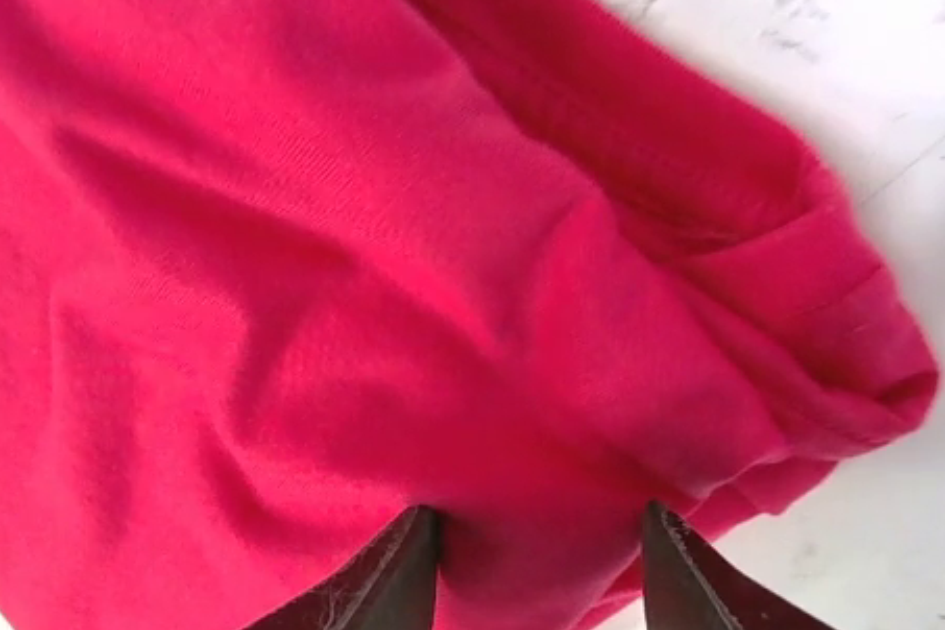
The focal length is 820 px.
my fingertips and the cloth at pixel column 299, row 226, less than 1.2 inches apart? no
